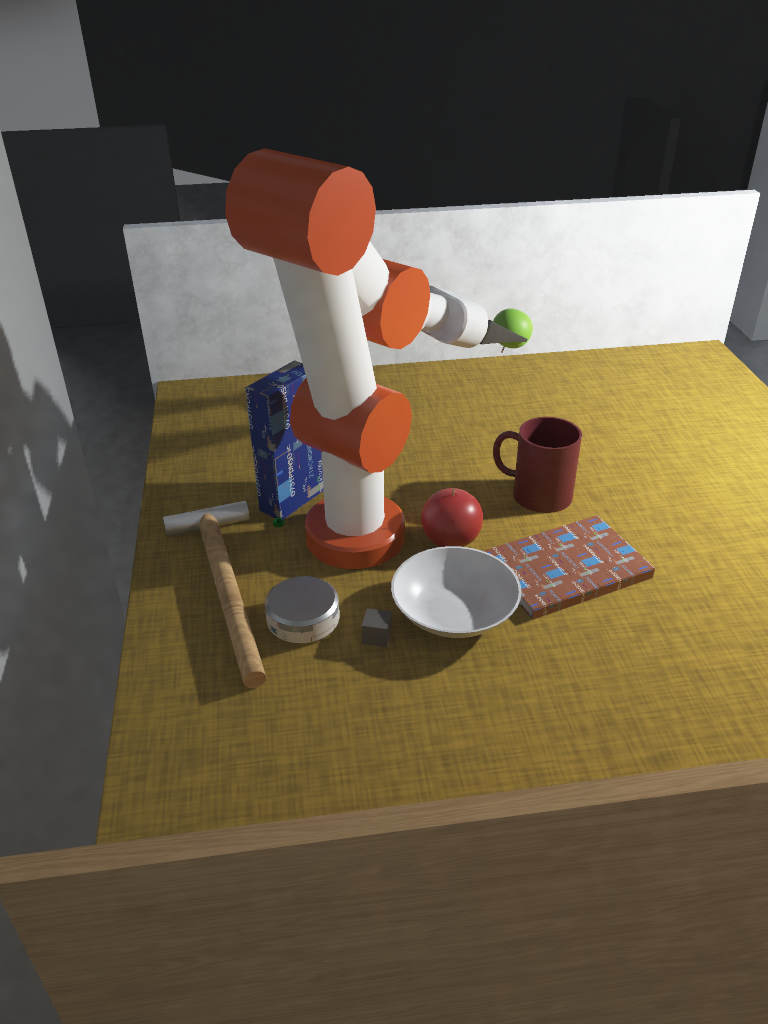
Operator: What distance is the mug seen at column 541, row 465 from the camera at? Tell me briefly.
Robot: 1150 millimetres.
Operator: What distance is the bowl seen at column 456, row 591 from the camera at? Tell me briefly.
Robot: 1061 millimetres.
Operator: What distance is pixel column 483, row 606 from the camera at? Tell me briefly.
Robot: 1039 millimetres.
